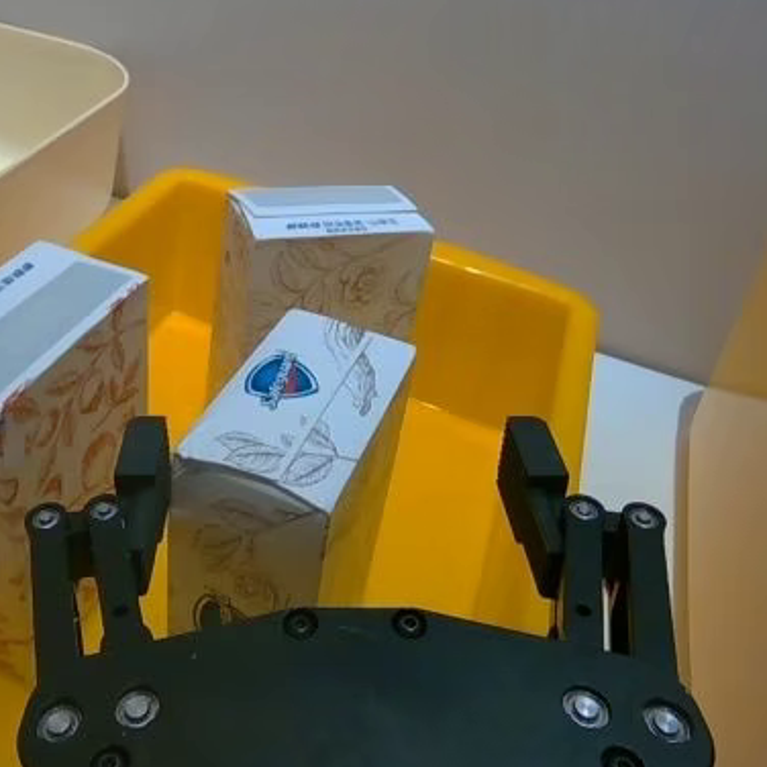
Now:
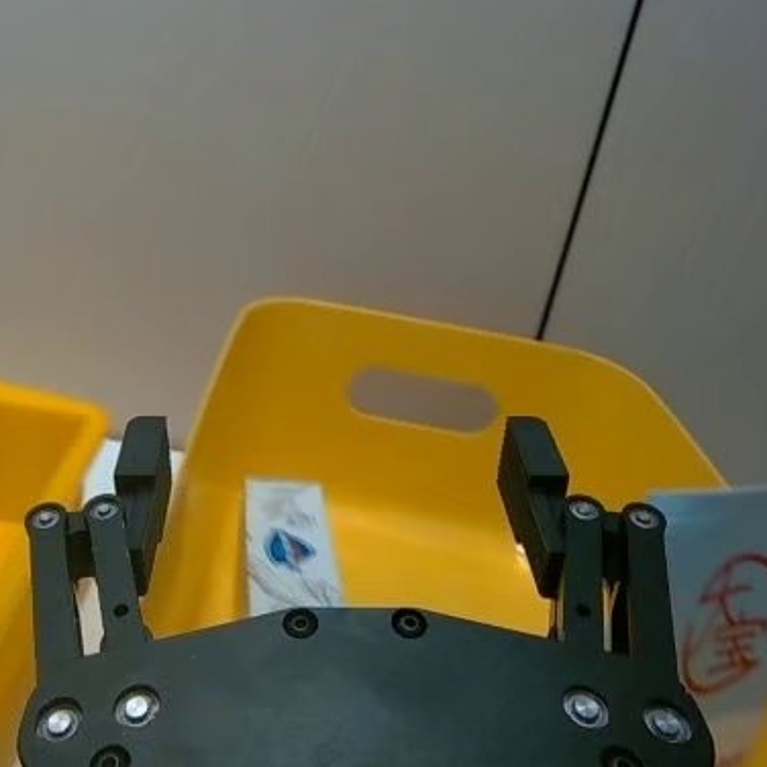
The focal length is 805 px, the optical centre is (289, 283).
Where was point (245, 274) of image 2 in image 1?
[756, 148]
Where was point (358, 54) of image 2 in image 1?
out of view
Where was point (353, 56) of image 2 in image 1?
out of view
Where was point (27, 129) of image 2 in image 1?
out of view
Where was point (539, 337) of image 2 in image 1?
out of view
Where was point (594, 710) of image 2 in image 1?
on the gripper
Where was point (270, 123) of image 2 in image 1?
out of view
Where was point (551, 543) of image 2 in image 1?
on the gripper
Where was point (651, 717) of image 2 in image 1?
on the gripper
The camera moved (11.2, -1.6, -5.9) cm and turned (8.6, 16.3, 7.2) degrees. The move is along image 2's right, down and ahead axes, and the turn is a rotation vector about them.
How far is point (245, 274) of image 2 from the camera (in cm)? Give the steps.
In image 1: (756, 148)
Lens distortion: small
Corrected for the turn = (756, 148) rotated by (-8.6, -16.3, -7.2) degrees = (472, 241)
Parallax in x = 472 − 245 = 227 px
Pixels from centre = 472 − 289 = 183 px
Depth = (focal length × move right − pixels from centre × move ahead) ÷ parallax = (805 × 11.2 − 183 × (-5.9)) ÷ 227 = (9016 − (-1079.7)) ÷ 227 = 10095.7 ÷ 227 = 44.5 cm
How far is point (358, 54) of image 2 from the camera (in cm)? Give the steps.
In image 1: out of view, so can't triangulate
Estimated depth ≈ 39.3 cm
